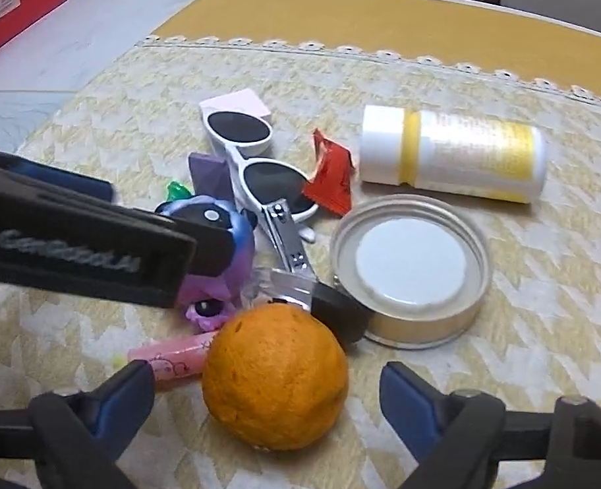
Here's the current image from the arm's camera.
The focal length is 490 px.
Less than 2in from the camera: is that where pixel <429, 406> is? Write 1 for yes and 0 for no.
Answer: 0
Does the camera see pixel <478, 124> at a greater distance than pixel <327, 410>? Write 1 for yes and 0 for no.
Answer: 1
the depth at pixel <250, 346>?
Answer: approx. 6.4in
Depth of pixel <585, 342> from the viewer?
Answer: approx. 8.2in
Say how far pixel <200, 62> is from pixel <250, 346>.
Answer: approx. 12.9in
